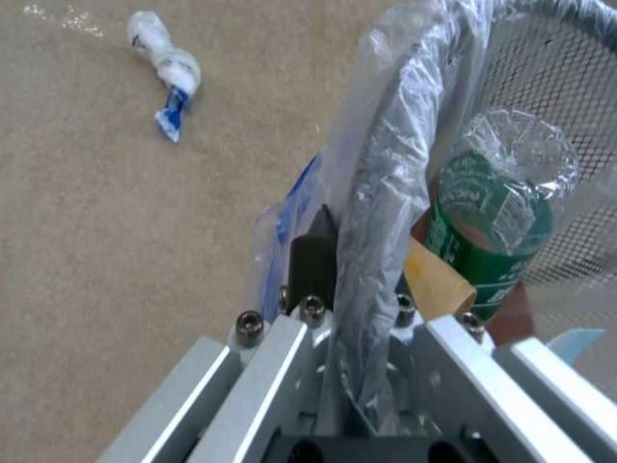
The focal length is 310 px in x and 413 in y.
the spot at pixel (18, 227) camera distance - 419 mm
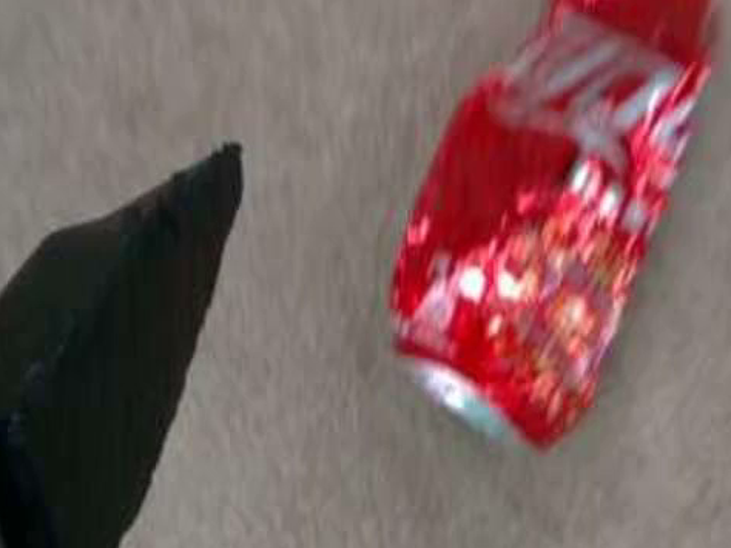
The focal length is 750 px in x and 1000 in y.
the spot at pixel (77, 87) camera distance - 323 mm
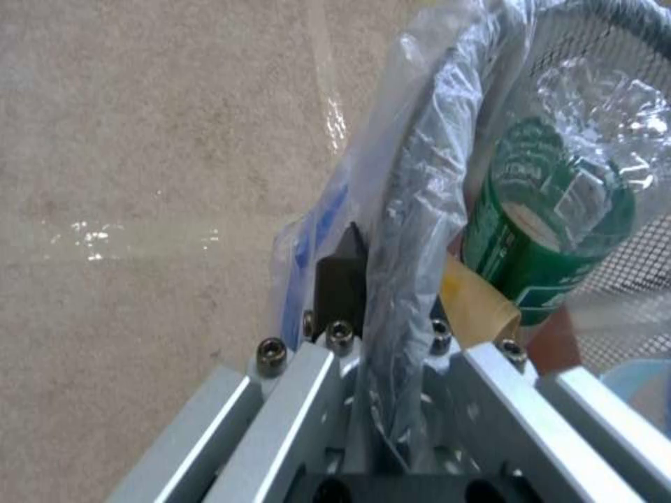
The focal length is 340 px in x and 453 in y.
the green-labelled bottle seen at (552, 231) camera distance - 137 mm
